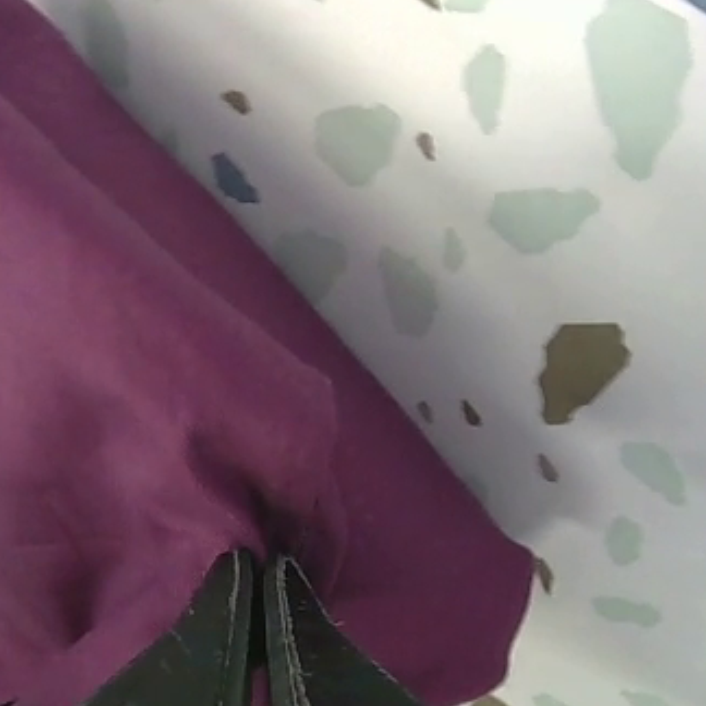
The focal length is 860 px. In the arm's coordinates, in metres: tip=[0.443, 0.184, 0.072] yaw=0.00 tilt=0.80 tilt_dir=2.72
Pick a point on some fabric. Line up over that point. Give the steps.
Fabric: pixel (92, 397)
Spot straight below the gripper: (358, 507)
Error right in the picture ~ -0.047 m
Error up in the picture ~ 0.017 m
Picture right, in the arm's axes = (cos(yaw), sin(yaw)) = (cos(0.00), sin(0.00)) = (1.000, 0.000)
Picture up, in the arm's axes = (-sin(yaw), cos(yaw)) = (0.000, 1.000)
Move = error right * picture right + error up * picture up = -0.047 * (1.000, 0.000) + 0.017 * (0.000, 1.000) = (-0.047, 0.017) m
New position = tip + move = (0.443, 0.184) + (-0.047, 0.017) = (0.396, 0.201) m
Distance to move = sqrt((-0.047)**2 + 0.017**2) = 0.050 m
Lined up already (within 0.02 m)? 0.050 >= 0.02, so no
